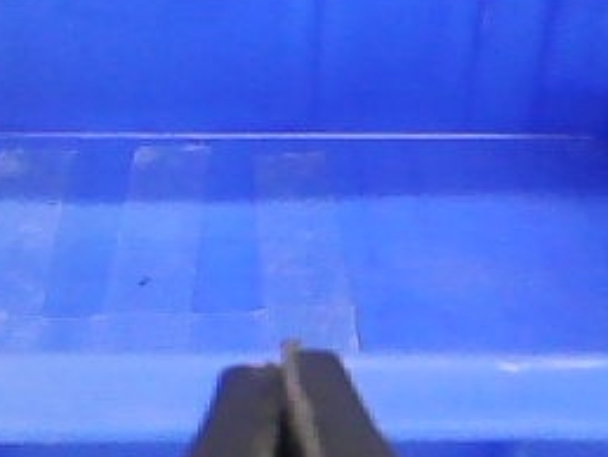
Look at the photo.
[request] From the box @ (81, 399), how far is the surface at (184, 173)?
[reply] 0.288 m
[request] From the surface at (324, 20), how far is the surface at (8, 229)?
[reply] 0.135 m
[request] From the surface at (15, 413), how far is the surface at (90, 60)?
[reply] 0.297 m
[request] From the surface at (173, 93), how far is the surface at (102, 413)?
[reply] 0.300 m
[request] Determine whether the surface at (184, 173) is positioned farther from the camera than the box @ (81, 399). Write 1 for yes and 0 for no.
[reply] 1
